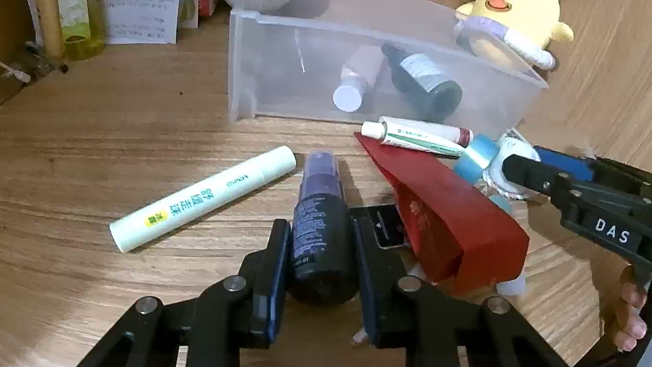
the pale green stick at (203,203) - width ... 0.016 m
front-most of the yellow chick plush at (515,16), the dark purple spray bottle at (320,227) ... The dark purple spray bottle
the toothpaste tube at (419,133) or the pale green stick at (203,203) in front ... The pale green stick
distance from the toothpaste tube at (419,133) to the yellow chick plush at (515,16) ... 0.296 m
